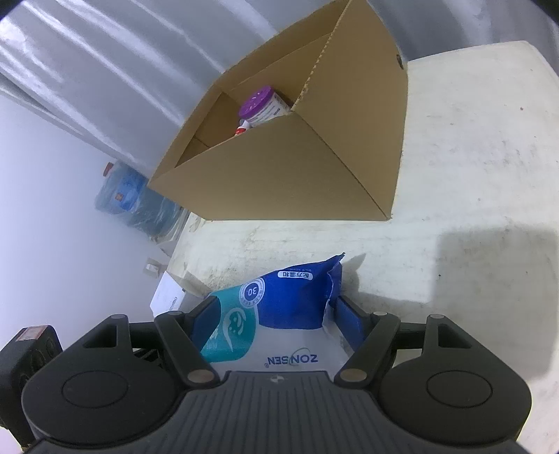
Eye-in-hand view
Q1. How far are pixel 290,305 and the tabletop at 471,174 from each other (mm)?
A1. Approx. 149 mm.

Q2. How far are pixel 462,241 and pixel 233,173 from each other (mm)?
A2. Approx. 170 mm.

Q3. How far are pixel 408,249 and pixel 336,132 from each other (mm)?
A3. Approx. 88 mm.

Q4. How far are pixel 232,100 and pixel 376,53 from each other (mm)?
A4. Approx. 296 mm.

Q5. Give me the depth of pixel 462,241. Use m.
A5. Approx. 0.133 m.

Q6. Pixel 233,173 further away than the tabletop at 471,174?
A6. Yes.

